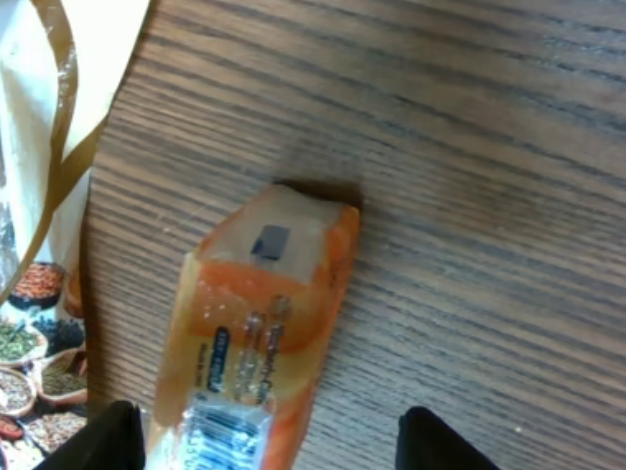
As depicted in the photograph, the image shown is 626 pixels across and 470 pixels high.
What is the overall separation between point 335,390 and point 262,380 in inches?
2.42

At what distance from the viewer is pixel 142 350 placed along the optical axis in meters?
0.163

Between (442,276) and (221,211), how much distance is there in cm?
5.9

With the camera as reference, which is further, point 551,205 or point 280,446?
point 551,205

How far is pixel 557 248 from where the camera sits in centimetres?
12.5

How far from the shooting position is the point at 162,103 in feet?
0.451

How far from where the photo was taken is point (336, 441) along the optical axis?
6.08 inches

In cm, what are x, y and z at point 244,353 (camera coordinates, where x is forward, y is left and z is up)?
(9.1, 1.2, -2.0)

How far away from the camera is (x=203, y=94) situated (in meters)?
0.134

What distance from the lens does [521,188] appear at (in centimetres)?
12.3

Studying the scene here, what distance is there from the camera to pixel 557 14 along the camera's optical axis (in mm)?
112

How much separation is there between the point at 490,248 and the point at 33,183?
11.5cm

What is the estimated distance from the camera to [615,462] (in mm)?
136

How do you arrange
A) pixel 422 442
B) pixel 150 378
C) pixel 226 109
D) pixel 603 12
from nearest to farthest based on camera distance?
pixel 422 442, pixel 603 12, pixel 226 109, pixel 150 378

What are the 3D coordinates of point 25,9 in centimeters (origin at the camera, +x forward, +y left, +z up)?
(11.5, 6.5, 5.1)

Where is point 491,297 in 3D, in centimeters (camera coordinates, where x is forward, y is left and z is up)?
(13.2, -4.3, -1.5)

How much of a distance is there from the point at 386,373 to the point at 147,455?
0.216 feet

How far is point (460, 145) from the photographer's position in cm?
12.3

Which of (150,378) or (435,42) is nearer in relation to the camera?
(435,42)

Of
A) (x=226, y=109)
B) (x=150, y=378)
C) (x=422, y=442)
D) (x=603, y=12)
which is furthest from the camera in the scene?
(x=150, y=378)

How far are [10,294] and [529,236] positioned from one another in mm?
132

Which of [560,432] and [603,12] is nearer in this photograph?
[603,12]

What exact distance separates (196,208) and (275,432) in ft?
0.223
